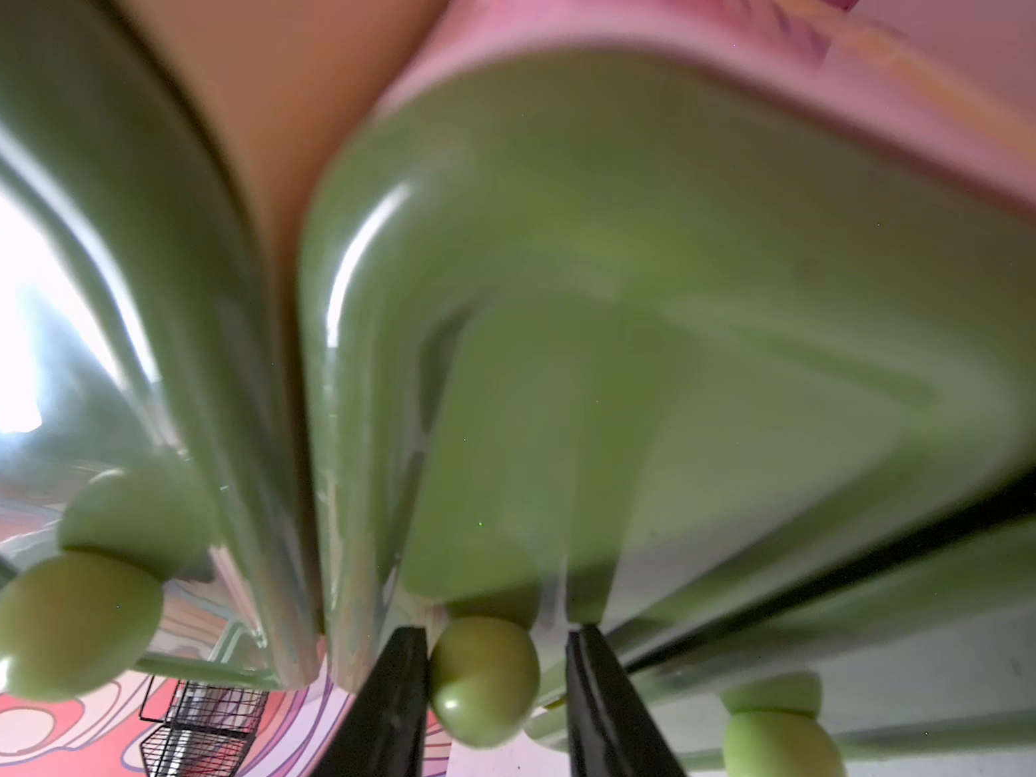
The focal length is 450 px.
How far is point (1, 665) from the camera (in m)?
0.07
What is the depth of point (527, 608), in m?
0.09
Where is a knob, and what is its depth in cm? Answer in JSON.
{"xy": [484, 682], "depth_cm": 8.5}
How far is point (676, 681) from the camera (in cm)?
10.3
